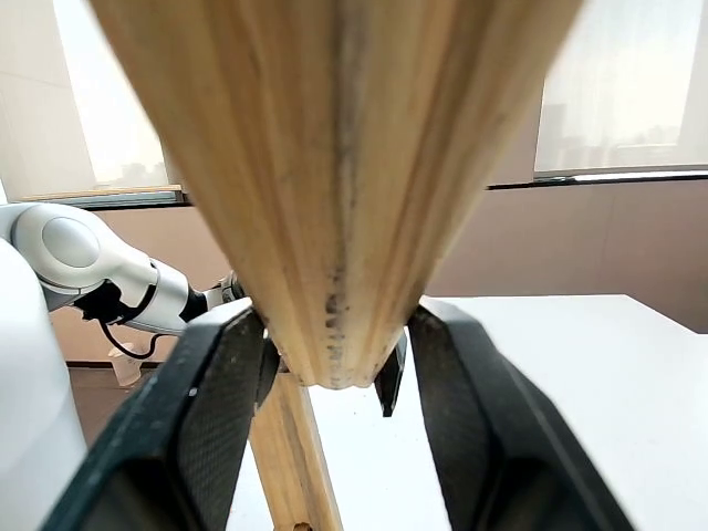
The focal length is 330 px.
### Depth of the leg at (333, 166) from the viewer?
4.6 centimetres

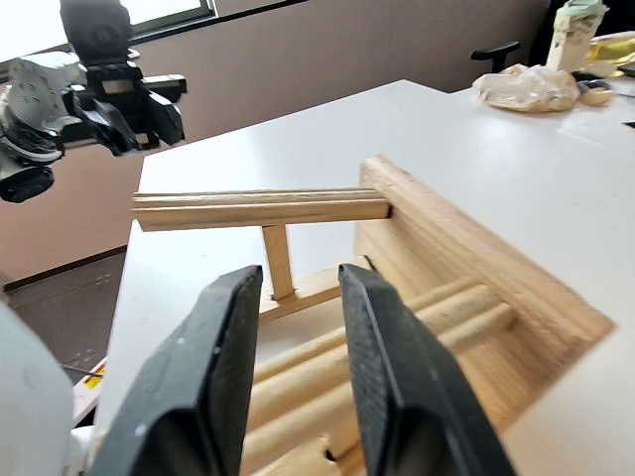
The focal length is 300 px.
### Depth of the seat board at (467, 268) from the viewer?
16.5 centimetres

